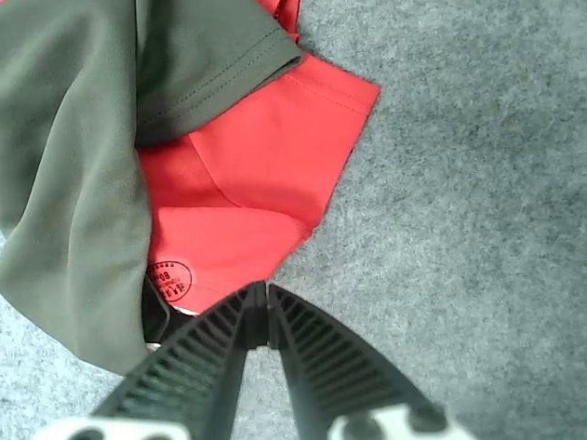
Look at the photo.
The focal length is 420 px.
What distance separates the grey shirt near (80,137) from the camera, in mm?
201 mm.
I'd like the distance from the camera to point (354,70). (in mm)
Point (354,70) sits about 240 mm away.
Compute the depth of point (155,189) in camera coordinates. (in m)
Maybe 0.214 m.
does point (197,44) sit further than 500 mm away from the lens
No
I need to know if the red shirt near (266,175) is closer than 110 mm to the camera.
No
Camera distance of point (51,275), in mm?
Estimated at 225 mm.
